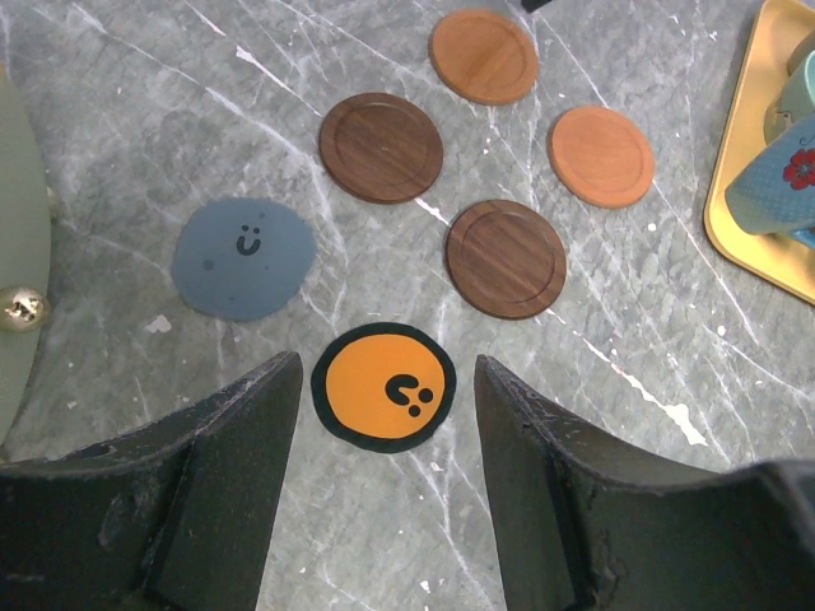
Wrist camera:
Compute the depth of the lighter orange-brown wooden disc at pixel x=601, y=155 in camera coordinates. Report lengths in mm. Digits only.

395

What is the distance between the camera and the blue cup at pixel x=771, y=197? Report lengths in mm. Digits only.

367

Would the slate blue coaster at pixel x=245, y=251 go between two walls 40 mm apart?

No

